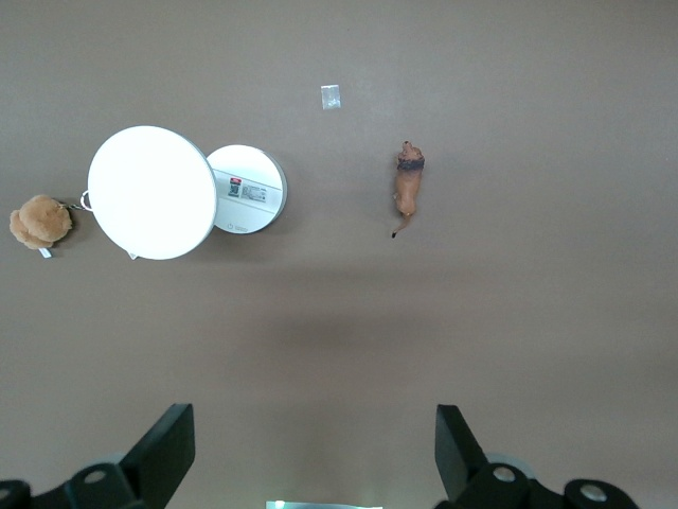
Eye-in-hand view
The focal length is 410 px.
Q1. Please identify which of pixel (624, 255) and pixel (310, 483) is nearest the camera.
A1. pixel (624, 255)

Q2. Need to know if pixel (181, 130) is further from the camera than pixel (164, 400).
A2. nope

Q3. Which sits further from the lens, pixel (550, 424) or pixel (268, 53)?
A3. pixel (550, 424)

